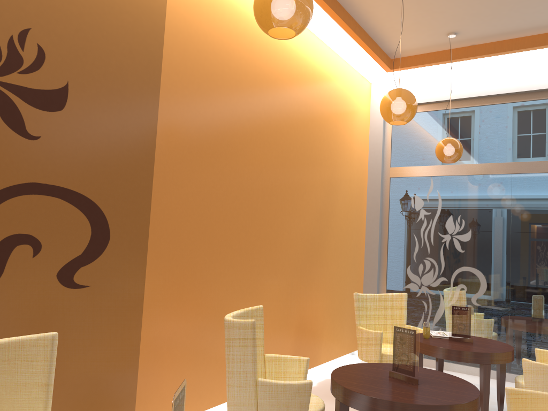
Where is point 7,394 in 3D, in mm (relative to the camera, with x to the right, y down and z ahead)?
(-1129, 798, 2008)

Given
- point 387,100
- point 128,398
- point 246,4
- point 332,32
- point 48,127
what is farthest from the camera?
point 332,32

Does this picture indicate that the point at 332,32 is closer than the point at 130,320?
No

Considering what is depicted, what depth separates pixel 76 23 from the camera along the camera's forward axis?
2846 millimetres

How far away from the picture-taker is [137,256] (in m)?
3.24

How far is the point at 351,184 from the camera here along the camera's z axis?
6.30 meters

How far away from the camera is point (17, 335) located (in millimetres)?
2549

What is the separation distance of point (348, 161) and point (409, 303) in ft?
6.81

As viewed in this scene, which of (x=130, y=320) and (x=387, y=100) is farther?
(x=387, y=100)

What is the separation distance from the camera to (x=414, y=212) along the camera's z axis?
21.2ft

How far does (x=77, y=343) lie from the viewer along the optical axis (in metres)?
2.85

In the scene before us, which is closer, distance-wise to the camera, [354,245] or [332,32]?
[332,32]

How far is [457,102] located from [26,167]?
540 cm

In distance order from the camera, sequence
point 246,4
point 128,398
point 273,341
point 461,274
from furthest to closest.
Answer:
point 461,274
point 273,341
point 246,4
point 128,398

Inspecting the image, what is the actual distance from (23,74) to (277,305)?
310 centimetres

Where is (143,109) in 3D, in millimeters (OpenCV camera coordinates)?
(-904, -664, 3280)

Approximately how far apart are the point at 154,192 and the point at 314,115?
2607 mm

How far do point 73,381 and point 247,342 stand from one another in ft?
3.52

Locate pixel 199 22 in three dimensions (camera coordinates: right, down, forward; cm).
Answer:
(-59, -145, 377)

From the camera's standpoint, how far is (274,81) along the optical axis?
15.4 ft

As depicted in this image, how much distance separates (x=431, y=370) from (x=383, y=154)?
4034 mm

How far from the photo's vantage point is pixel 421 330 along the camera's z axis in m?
4.91

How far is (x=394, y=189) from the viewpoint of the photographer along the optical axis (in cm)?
663
